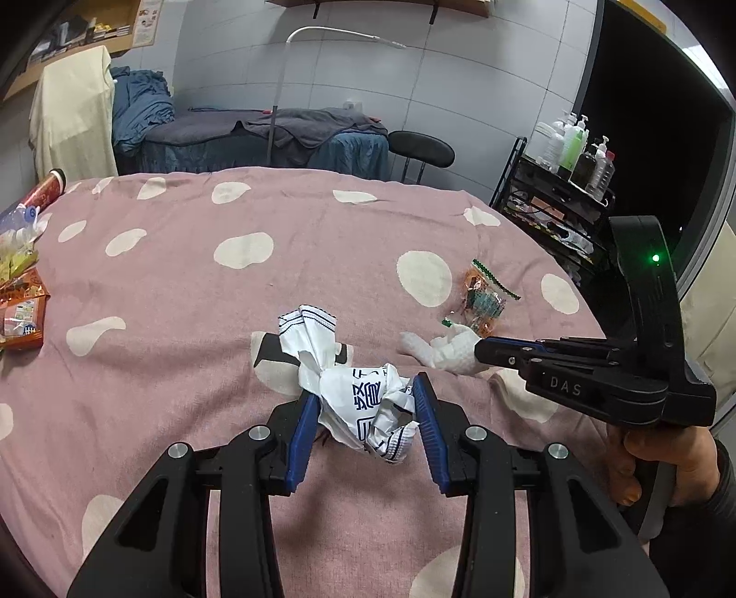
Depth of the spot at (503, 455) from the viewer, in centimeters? 6.5 centimeters.
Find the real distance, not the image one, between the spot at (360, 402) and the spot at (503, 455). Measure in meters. 0.061 meters or so.
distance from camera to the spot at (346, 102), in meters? It's 1.180 meters away.
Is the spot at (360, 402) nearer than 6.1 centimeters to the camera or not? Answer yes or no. No.
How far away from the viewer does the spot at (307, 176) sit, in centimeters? It's about 42.5 centimeters away.
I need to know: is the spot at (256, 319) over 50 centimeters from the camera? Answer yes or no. No.
